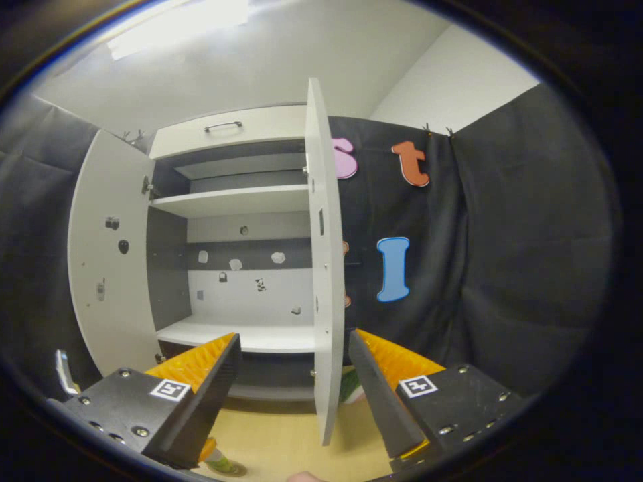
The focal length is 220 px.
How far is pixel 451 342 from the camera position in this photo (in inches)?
37.79

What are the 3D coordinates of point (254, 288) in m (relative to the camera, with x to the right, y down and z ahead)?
(-0.249, 0.204, 0.765)

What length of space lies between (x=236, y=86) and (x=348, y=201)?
5.799 ft

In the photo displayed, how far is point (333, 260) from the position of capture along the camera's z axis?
242 millimetres

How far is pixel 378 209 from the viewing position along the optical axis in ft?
2.925

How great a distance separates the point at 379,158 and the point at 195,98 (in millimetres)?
1908

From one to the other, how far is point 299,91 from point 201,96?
3.153ft

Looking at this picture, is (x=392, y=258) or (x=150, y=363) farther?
(x=392, y=258)

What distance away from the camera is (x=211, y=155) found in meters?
0.536

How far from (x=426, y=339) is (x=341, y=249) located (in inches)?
41.54

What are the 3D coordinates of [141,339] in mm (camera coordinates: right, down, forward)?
(-440, 284, 341)

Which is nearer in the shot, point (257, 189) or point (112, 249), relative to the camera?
point (112, 249)

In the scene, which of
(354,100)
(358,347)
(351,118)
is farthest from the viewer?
(354,100)

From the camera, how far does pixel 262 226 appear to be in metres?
0.783

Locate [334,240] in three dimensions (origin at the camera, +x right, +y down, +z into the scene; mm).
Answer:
(15, 0, 244)

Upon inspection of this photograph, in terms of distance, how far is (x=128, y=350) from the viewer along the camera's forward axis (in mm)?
274

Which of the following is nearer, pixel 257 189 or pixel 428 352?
pixel 257 189

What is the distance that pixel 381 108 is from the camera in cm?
184.0

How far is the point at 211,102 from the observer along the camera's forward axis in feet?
4.967

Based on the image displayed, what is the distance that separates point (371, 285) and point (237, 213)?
63.3cm

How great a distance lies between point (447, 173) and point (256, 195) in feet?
3.288

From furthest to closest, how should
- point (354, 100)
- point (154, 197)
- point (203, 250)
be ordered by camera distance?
point (354, 100) → point (203, 250) → point (154, 197)

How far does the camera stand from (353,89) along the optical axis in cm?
166.5
